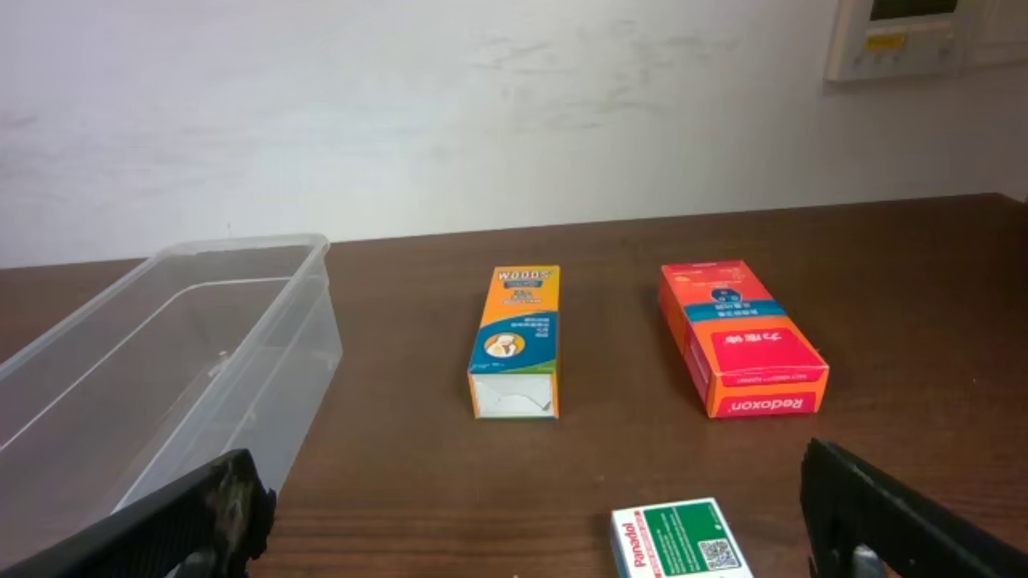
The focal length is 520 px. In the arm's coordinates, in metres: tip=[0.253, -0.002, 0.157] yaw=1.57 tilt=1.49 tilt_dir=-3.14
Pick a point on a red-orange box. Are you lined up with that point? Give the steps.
Red-orange box: at (758, 368)
Where the gripper would land, going straight down: below the image
Offset right in the image ≈ 0.140 m
Offset up in the image ≈ 0.184 m
Image right, in the arm's axes = (cos(yaw), sin(yaw)) = (cos(1.57), sin(1.57)) = (0.001, 1.000)
Image up, in the arm's axes = (-sin(yaw), cos(yaw)) = (-1.000, 0.001)
Move = offset right * image right + offset up * image up = 0.140 * (0.001, 1.000) + 0.184 * (-1.000, 0.001) = (-0.184, 0.140) m
Goal = tip + move = (0.253, -0.002) + (-0.184, 0.140) = (0.069, 0.138) m
Distance to move = sqrt((-0.184)^2 + 0.140^2) = 0.231 m
Lined up (within 0.02 m)? 0.231 >= 0.02, so no
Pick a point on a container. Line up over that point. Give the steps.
Container: at (180, 371)
Where the gripper would land, going straight down: below the image
Offset right in the image ≈ -0.267 m
Offset up in the image ≈ 0.250 m
Image right, in the arm's axes = (cos(yaw), sin(yaw)) = (cos(1.57), sin(1.57)) = (0.001, 1.000)
Image up, in the arm's axes = (-sin(yaw), cos(yaw)) = (-1.000, 0.001)
Move = offset right * image right + offset up * image up = -0.267 * (0.001, 1.000) + 0.250 * (-1.000, 0.001) = (-0.250, -0.267) m
Goal = tip + move = (0.253, -0.002) + (-0.250, -0.267) = (0.003, -0.269) m
Distance to move = sqrt((-0.250)^2 + (-0.267)^2) = 0.366 m
Lined up before moving (within 0.02 m)? 0.366 >= 0.02, so no
